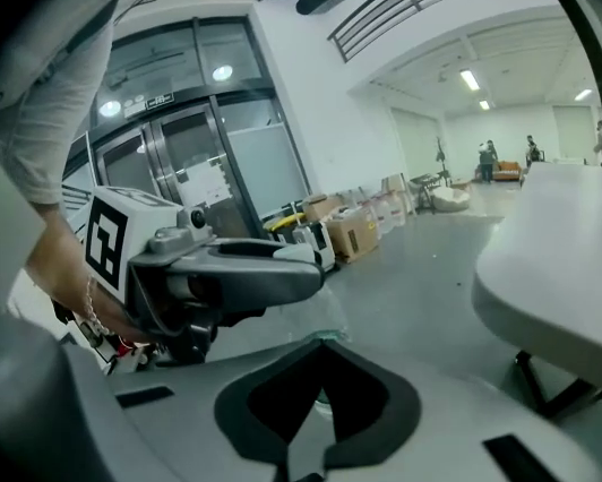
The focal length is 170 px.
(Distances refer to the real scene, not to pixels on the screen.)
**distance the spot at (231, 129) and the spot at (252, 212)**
1.22 meters

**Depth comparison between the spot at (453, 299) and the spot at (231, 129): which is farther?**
The spot at (231, 129)

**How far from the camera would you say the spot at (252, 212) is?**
2.28 meters

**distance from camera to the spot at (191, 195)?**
1.96 meters

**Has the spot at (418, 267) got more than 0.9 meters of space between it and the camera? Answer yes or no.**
Yes

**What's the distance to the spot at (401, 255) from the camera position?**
1.52 meters

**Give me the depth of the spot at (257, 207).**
2.37 meters

